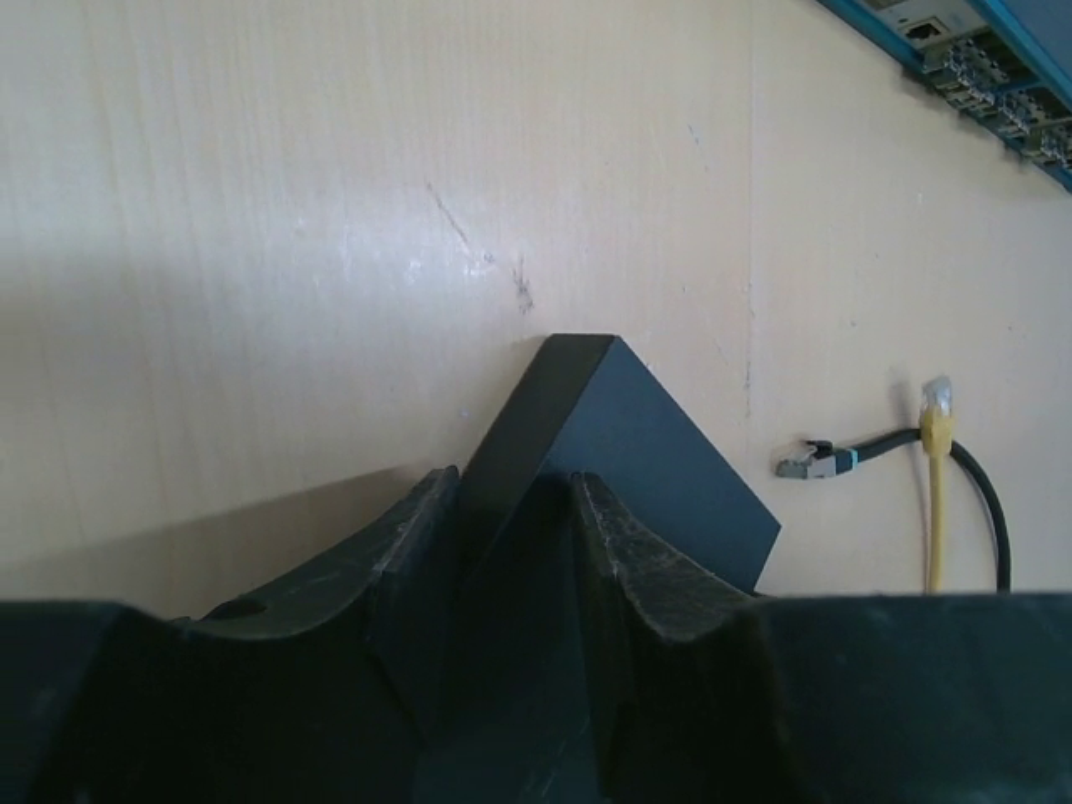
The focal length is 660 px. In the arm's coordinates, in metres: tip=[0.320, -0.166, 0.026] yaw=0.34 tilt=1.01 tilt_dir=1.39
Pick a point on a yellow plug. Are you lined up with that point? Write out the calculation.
Yellow plug: at (935, 419)
Where the gripper would land if lowered straight down: (515, 482)
Offset right in the image ≈ 0.261 m
Offset up in the image ≈ -0.001 m
Image right, in the arm's axes = (cos(yaw), sin(yaw)) = (cos(0.34), sin(0.34)) = (0.943, 0.333)
Image up, in the arm's axes = (-sin(yaw), cos(yaw)) = (-0.333, 0.943)
Move = offset right · image right + offset up · image up = 0.261 · (0.943, 0.333) + (-0.001) · (-0.333, 0.943) = (0.246, 0.086) m
New position = tip + move = (0.320, -0.166) + (0.246, 0.086) = (0.566, -0.080) m
Distance to move = √(0.246² + 0.086²) = 0.261 m
Lined up (within 0.02 m)? 0.261 ≥ 0.02, so no
